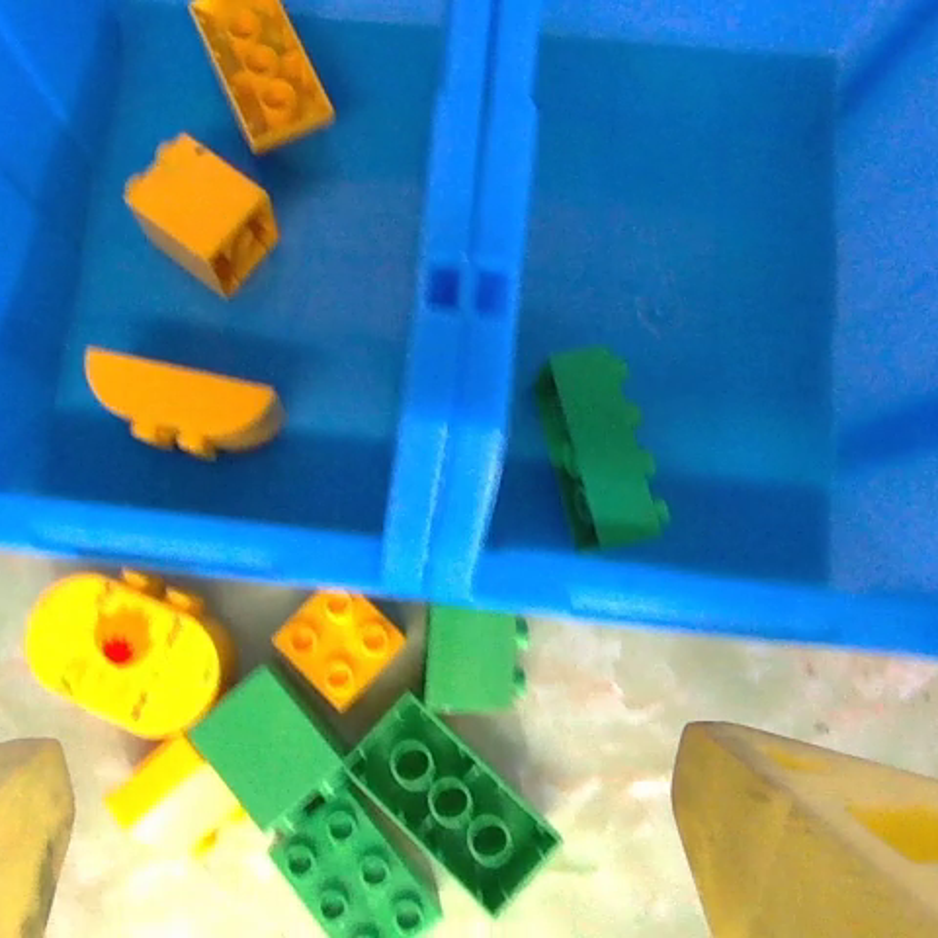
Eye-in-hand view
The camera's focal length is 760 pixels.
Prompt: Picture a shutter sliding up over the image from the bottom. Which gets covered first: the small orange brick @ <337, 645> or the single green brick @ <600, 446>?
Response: The small orange brick

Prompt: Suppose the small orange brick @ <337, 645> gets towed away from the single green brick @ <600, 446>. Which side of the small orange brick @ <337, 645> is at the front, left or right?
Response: Left

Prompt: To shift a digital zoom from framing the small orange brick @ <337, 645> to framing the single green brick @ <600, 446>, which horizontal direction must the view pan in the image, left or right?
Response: Right

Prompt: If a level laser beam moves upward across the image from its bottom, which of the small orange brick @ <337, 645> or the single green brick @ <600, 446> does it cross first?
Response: The small orange brick

